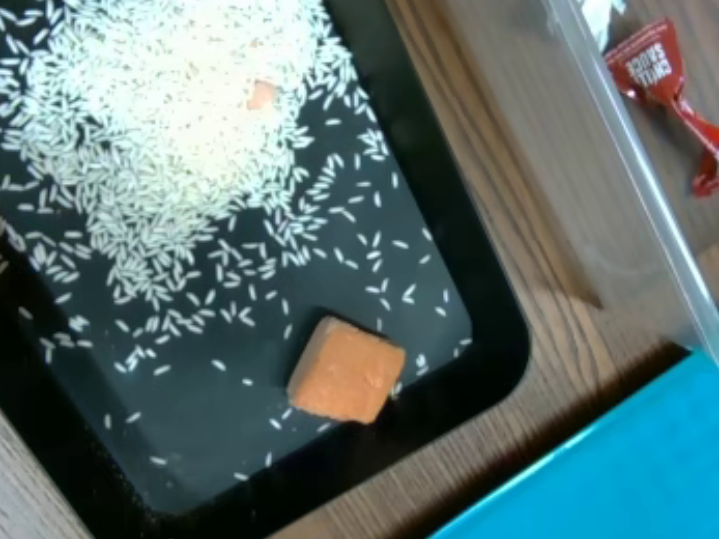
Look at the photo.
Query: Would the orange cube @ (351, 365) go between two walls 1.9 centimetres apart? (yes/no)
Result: No
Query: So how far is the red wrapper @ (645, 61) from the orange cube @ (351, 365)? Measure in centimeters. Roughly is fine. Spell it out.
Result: Eighteen centimetres
